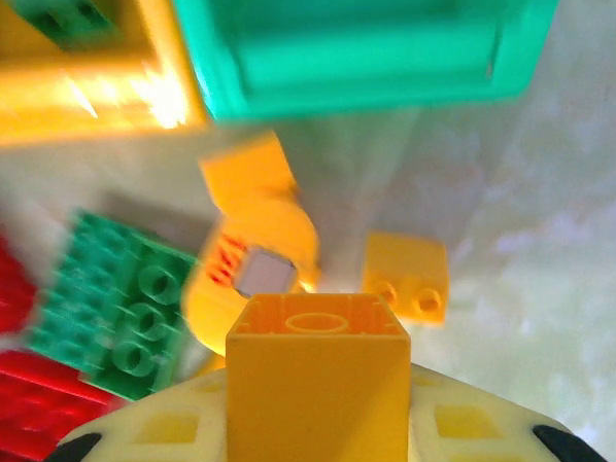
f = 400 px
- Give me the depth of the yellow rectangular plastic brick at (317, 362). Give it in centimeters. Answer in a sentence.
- In this image, the depth of the yellow rectangular plastic brick at (317, 362) is roughly 6.8 cm.
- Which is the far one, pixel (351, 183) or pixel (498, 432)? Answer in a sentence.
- Ranking pixel (351, 183) and pixel (498, 432) by depth, the farther comes out as pixel (351, 183).
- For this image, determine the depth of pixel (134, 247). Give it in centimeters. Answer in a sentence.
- The camera sees pixel (134, 247) at a depth of 16.5 cm.
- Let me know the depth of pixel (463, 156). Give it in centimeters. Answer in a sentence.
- The estimated depth of pixel (463, 156) from the camera is 17.8 cm.
